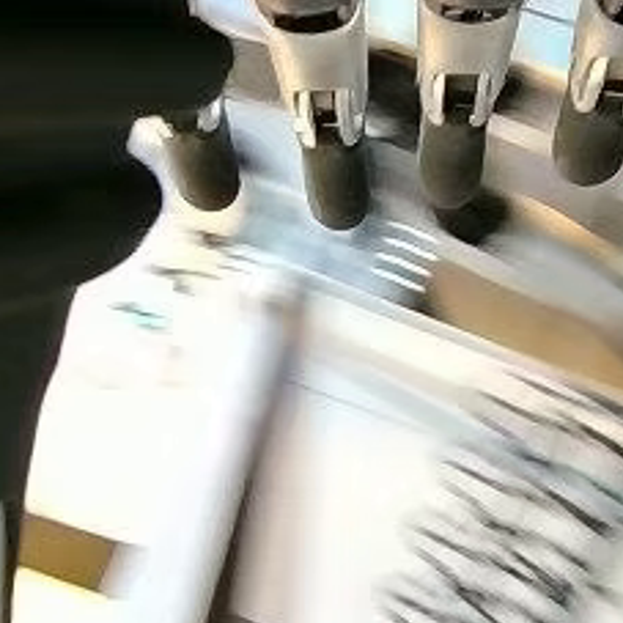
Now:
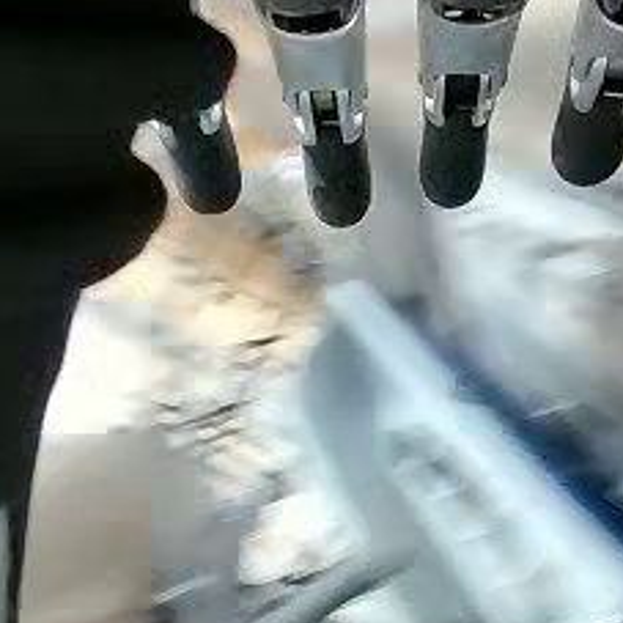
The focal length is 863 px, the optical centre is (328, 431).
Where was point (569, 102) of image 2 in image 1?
on the gripper
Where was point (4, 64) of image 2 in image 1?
on the gripper
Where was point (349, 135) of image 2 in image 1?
on the gripper
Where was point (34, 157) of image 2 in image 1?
on the gripper
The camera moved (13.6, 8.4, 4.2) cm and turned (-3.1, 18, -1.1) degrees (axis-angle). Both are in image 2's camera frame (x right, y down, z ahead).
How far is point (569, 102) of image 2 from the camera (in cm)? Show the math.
In image 1: it moves with the camera, so can't triangulate
Estimated depth ≈ 15.0 cm
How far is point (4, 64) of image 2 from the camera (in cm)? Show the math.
In image 1: it moves with the camera, so can't triangulate
Estimated depth ≈ 5.7 cm
